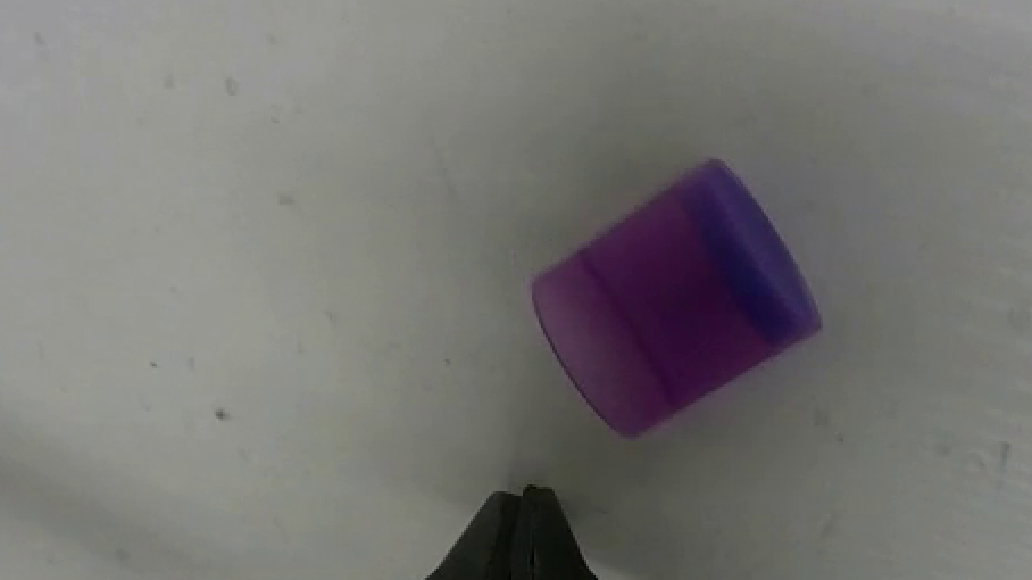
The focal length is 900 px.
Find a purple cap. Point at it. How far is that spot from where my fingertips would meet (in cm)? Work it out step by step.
Where the fingertips would meet: at (525, 509), depth: about 14.9 cm
Purple cap: at (685, 294), depth: about 12.1 cm
Forward = object depth - fingertip depth = 12.1 - 14.9 = -2.8 cm
Right of the fingertips: about 2.2 cm
Down from the fingertips: about -3.2 cm
Straight-line distance = sqrt(forward^2 + right^2 + down^2) = sqrt((-2.8)^2 + 2.2^2 + (-3.2)^2) = 4.8 cm
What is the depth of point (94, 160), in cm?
16.7
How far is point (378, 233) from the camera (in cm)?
14.7
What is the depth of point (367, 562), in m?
0.176
